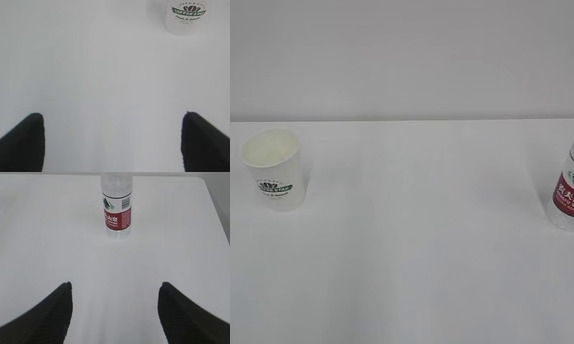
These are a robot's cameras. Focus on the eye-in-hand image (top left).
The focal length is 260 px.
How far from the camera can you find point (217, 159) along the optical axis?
0.086m

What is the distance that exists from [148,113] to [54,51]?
0.166 m

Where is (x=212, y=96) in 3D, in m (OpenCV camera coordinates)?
(0.133, 0.014, 0.369)

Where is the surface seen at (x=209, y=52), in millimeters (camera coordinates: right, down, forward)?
(147, -52, 413)

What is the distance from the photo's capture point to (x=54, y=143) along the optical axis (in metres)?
0.315

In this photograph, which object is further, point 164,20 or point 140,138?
point 164,20

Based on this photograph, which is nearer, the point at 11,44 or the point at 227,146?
the point at 227,146

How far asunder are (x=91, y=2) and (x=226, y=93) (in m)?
0.266

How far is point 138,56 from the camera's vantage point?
0.399 metres

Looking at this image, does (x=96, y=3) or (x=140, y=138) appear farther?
(x=96, y=3)

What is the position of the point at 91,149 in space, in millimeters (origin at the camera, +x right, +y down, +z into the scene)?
(-28, 73, 314)

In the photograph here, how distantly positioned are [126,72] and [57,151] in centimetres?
14.4

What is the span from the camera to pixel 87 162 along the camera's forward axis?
1.004 feet

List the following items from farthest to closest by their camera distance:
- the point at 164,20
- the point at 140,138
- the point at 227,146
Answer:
the point at 164,20 → the point at 140,138 → the point at 227,146

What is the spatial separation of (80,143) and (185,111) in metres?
0.141

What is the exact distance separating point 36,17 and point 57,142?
22.3 cm

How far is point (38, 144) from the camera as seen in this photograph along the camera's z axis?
104mm

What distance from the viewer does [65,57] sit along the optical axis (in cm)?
38.8

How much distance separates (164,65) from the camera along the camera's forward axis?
39.3cm

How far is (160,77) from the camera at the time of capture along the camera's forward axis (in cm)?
38.1

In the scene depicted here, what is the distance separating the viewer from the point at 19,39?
40.1 centimetres

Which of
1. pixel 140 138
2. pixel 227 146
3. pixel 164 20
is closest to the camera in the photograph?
pixel 227 146

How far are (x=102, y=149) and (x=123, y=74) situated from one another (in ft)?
0.368
